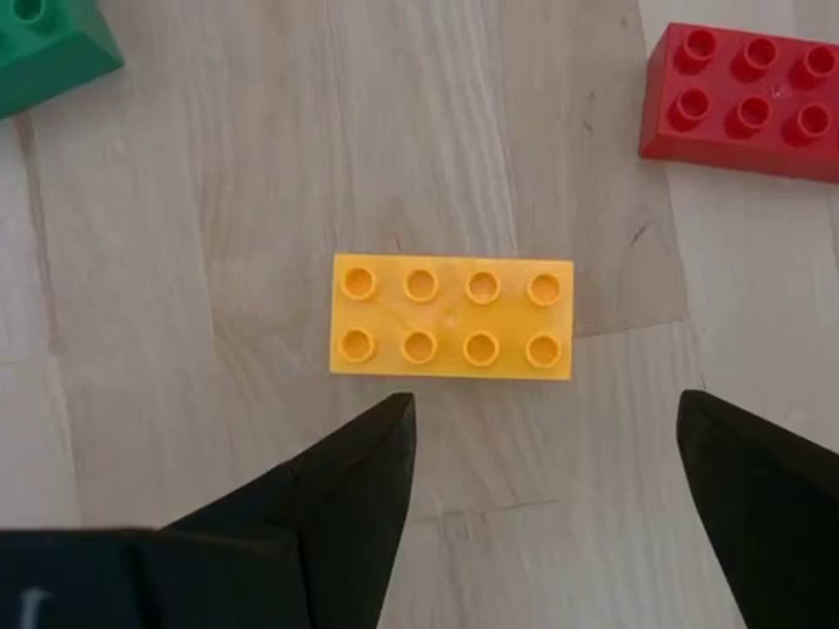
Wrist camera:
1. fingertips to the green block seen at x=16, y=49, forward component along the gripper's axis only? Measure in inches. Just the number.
2.7
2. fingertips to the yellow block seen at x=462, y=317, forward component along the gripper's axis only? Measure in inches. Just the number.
1.6
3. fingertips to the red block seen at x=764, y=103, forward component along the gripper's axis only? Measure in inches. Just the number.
2.4
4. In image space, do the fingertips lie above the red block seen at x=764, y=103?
no
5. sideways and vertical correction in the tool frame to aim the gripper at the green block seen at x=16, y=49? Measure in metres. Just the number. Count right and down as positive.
-0.136, -0.070
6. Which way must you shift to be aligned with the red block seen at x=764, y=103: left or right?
right
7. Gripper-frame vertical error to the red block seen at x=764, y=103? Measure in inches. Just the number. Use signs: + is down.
-2.2
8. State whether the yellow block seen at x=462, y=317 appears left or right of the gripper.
left
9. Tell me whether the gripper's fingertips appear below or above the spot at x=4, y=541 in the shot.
above
